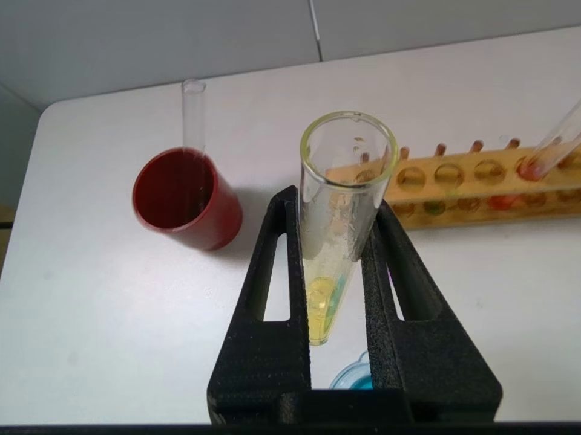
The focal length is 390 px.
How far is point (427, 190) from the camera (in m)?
0.307
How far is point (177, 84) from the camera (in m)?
0.511
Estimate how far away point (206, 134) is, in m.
0.475
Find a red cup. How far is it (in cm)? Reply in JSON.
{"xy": [185, 198], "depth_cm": 42.1}
